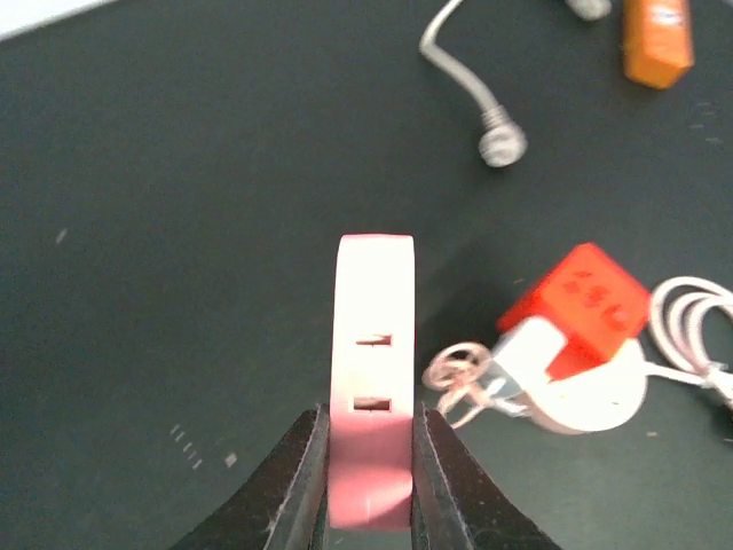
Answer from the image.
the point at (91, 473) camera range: 272 mm
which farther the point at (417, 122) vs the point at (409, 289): the point at (417, 122)
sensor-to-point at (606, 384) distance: 318 mm
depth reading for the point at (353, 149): 400 mm
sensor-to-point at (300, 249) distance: 354 mm
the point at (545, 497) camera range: 309 mm
